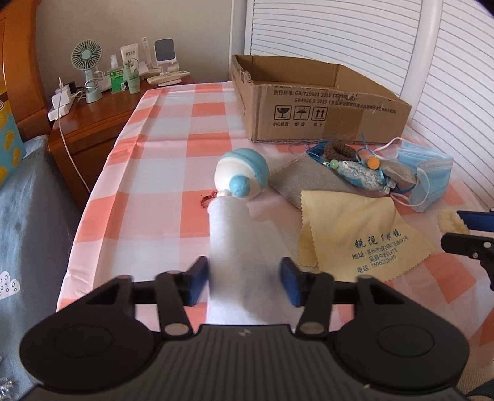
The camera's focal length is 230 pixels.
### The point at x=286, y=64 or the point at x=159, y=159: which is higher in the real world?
point at x=286, y=64

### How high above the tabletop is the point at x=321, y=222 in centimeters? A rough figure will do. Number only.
2

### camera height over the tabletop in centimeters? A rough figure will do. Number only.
16

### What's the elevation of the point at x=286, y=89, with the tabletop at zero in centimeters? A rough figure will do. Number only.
8

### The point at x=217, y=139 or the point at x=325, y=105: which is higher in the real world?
point at x=325, y=105

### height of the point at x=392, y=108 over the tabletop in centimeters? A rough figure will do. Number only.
7

